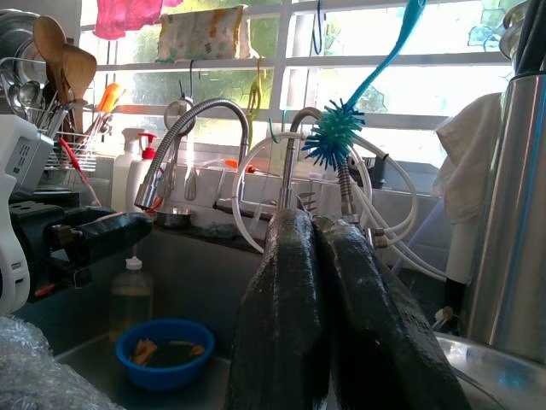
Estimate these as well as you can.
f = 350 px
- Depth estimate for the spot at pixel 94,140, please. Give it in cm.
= 84.2
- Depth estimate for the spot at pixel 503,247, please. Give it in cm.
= 26.2
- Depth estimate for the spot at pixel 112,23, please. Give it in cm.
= 84.8
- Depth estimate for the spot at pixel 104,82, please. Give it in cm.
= 88.3
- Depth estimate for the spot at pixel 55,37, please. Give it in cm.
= 67.5
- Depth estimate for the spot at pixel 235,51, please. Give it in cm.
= 71.6
